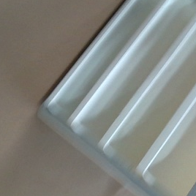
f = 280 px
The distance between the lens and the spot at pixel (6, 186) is 18 inches.
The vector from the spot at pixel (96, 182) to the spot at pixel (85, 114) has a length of 10 inches.
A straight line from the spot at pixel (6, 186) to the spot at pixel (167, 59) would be 13 inches long.
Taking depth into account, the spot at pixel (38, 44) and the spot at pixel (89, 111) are 5 inches apart.
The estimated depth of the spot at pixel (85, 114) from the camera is 16 inches.
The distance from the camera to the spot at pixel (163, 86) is 14 inches.
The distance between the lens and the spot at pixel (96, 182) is 24 inches.
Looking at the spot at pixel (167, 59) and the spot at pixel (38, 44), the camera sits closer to the spot at pixel (167, 59).
